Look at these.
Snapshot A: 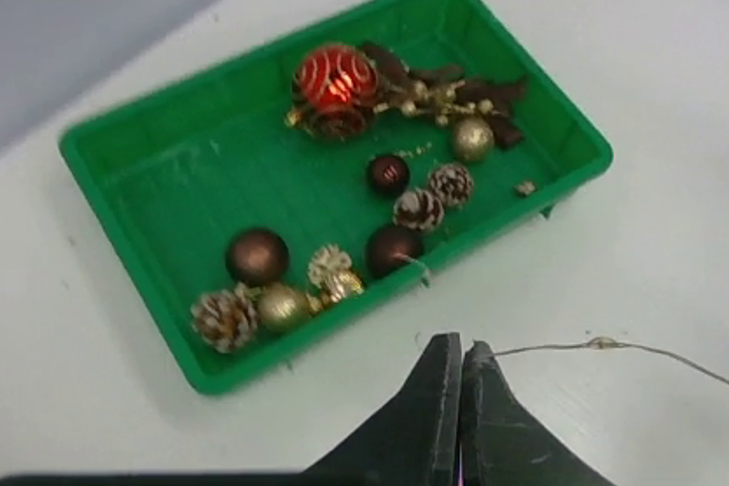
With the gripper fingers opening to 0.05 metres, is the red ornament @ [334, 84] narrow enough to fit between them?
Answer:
No.
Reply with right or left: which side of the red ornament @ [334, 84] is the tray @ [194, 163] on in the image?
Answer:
Left.
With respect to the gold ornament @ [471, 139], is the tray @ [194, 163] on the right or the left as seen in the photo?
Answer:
Left.
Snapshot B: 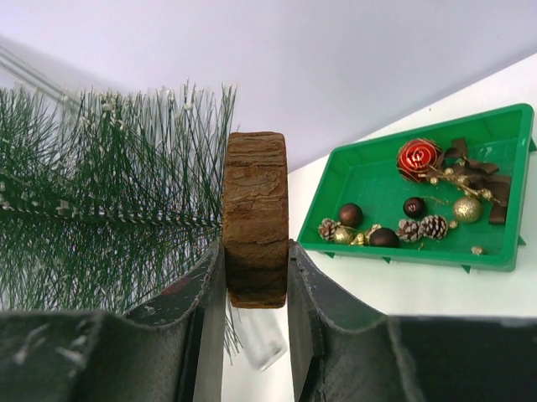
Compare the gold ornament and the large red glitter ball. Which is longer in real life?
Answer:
The large red glitter ball.
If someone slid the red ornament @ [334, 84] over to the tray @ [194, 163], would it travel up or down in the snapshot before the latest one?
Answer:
Down.
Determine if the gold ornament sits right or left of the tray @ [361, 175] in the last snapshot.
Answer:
Right.
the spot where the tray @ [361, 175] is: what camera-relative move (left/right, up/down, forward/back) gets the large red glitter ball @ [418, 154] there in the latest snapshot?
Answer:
Left by 0.046 metres / down by 0.020 metres / forward by 0.174 metres.
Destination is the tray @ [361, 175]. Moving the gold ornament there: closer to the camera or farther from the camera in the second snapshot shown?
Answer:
Farther.
